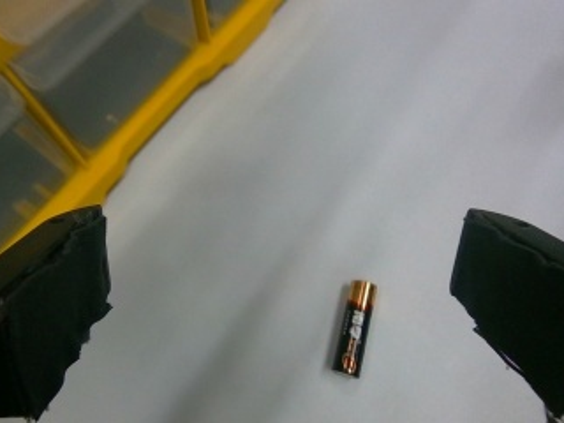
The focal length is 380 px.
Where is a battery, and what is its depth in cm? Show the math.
Location: (362, 289)
Edges: (345, 374), (364, 280)
Size in the image = √((364 - 345)² + (374 - 280)²) = 96 px
True size ≈ 5.0 cm
Distance = focal length · true size / size in the image = 380 · 5.0 / 96 = 19.8 cm
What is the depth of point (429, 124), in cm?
25.9
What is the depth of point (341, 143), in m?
0.26
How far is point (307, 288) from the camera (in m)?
0.22
